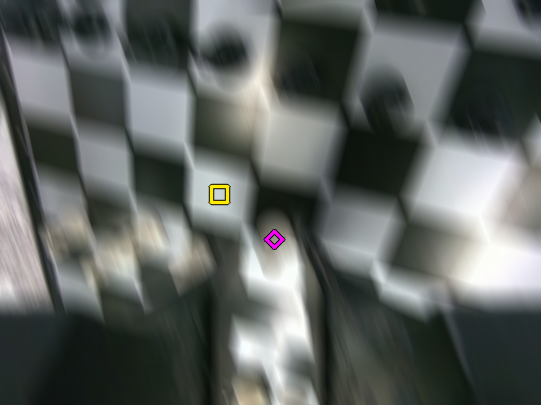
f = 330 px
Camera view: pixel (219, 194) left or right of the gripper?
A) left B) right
A)
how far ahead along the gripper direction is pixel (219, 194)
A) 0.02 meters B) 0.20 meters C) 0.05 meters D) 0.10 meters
A)
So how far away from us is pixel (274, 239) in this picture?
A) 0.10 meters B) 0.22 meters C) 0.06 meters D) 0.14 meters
D)
